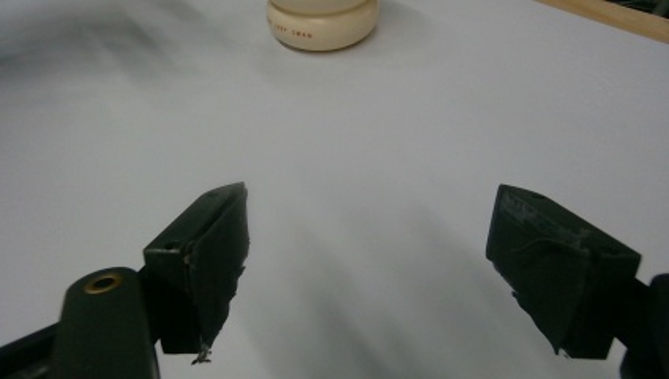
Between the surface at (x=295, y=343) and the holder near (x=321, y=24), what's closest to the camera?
the surface at (x=295, y=343)
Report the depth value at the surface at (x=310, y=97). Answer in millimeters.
265 mm
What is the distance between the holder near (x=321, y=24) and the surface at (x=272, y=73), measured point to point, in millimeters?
56 mm
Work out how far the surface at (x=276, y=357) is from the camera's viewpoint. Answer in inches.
6.0 in
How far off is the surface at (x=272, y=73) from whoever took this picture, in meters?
0.287 m
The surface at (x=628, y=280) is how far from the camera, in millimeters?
66 mm
